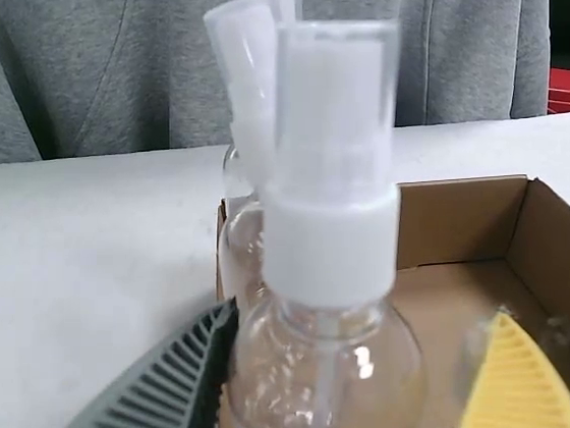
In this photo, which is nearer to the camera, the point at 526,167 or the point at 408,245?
the point at 408,245

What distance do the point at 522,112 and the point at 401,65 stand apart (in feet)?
0.470

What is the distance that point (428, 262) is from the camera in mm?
263

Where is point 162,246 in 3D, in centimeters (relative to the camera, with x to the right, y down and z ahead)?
(-7.7, 2.0, 28.8)

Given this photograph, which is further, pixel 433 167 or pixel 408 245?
pixel 433 167

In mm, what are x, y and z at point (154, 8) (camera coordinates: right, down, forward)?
(-101, -158, 354)

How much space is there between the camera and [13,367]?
21.5cm

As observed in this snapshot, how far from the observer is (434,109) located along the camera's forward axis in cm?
43.3

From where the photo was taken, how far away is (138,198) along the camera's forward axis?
13.16 inches

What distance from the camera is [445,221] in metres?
0.247

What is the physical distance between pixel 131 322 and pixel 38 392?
5.1 centimetres

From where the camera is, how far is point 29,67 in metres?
0.386

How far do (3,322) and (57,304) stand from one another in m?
0.027

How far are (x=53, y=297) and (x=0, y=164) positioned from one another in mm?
187

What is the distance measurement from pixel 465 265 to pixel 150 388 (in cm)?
22.1

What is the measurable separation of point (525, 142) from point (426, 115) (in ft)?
0.287

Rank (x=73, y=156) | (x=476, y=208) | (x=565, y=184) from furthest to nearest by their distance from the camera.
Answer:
(x=73, y=156) > (x=565, y=184) > (x=476, y=208)

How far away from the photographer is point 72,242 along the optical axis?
29.2cm

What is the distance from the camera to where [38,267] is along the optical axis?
27.2 centimetres

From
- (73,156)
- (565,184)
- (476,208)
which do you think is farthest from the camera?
(73,156)

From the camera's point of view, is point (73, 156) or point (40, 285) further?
point (73, 156)

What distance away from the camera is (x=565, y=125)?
0.432 meters

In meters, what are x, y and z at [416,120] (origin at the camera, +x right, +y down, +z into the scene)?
(0.126, -0.089, 0.441)
